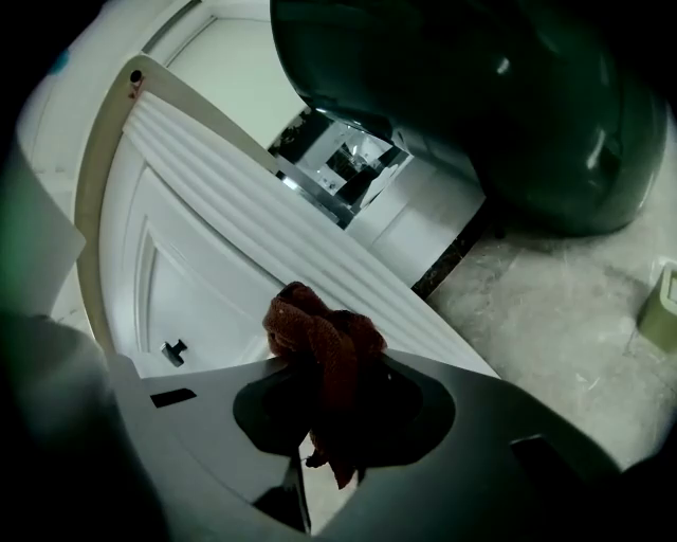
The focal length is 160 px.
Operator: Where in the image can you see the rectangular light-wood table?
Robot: can't see any rectangular light-wood table
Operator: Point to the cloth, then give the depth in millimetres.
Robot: (323,344), 82 mm
